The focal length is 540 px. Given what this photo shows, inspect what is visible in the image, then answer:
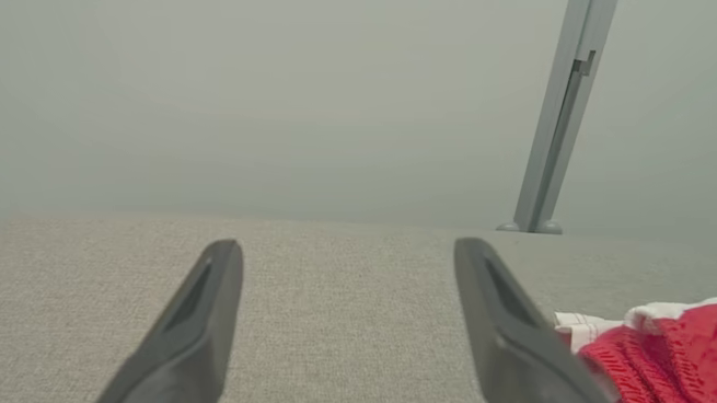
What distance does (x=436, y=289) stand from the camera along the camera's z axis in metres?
0.377

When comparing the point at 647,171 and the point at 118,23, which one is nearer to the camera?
the point at 118,23

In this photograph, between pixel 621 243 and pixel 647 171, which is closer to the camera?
pixel 621 243

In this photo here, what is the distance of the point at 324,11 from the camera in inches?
26.19

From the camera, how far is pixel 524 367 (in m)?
0.074

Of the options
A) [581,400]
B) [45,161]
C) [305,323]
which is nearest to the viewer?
[581,400]

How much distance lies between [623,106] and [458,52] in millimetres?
260

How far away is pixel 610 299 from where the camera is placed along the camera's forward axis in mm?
381

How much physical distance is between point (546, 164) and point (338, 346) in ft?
1.894

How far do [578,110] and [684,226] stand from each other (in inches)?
11.16

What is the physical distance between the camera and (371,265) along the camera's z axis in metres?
0.402

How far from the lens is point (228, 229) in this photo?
45.3 centimetres

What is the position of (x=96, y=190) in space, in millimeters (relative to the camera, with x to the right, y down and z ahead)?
(-357, -15, 726)

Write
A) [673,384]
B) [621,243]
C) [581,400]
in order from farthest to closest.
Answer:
[621,243] > [673,384] > [581,400]

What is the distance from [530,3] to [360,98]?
0.808ft

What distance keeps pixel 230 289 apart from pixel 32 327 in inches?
10.88

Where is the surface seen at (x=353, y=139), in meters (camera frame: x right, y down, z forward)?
(-0.008, -0.084, 0.733)

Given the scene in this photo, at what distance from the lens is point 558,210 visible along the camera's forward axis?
82.2 centimetres

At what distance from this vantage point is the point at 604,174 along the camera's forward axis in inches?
31.54

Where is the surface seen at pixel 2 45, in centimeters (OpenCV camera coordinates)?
(-43.1, -18.9, 64.2)

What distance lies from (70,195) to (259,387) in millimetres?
577

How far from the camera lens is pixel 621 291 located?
15.65 inches

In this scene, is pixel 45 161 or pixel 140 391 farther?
pixel 45 161
